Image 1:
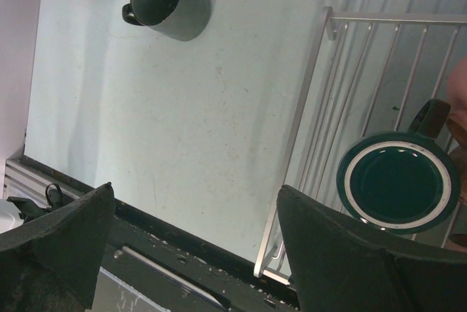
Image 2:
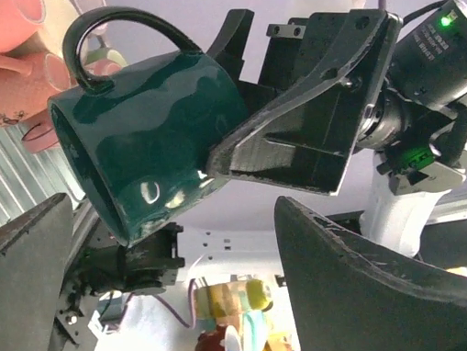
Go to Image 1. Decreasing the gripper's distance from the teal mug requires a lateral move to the right.
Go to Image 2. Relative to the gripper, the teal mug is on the left.
